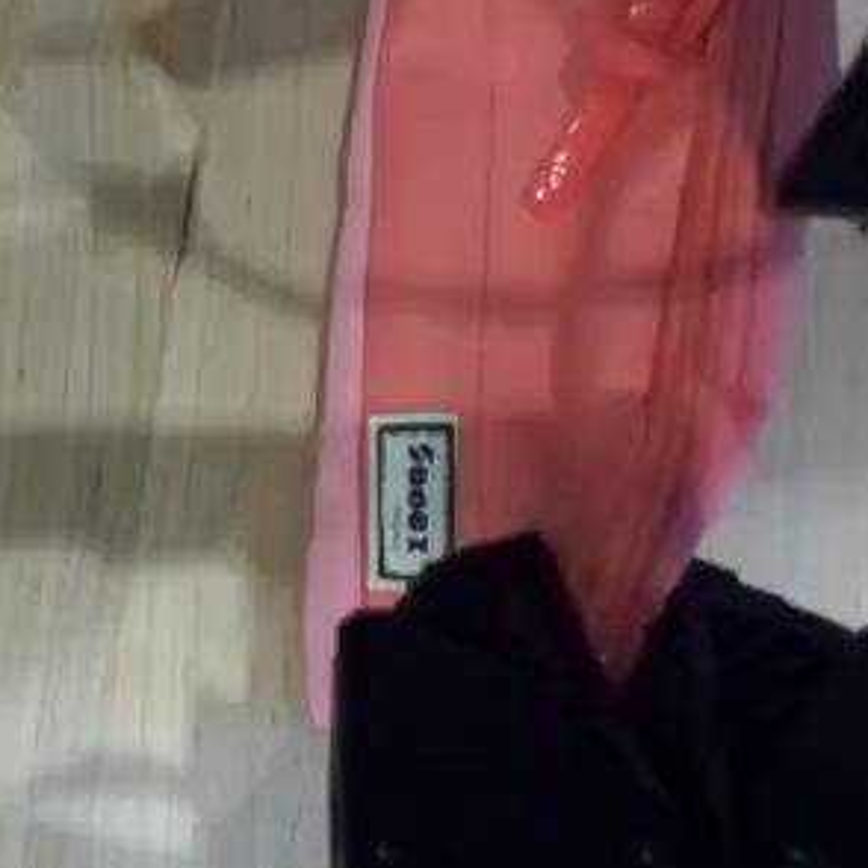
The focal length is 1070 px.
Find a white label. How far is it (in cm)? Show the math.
Position in the image: (408, 500)
Edges: (370, 503), (453, 503)
Size in pixels = 453 - 370 = 83 px
Real size ≈ 1.7 cm
Distance from the camera = focal length × real size / size in pixels = 1070 × 1.7 / 83 = 21.9 cm
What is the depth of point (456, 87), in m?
0.225
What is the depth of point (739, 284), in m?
0.199
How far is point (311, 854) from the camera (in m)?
0.256
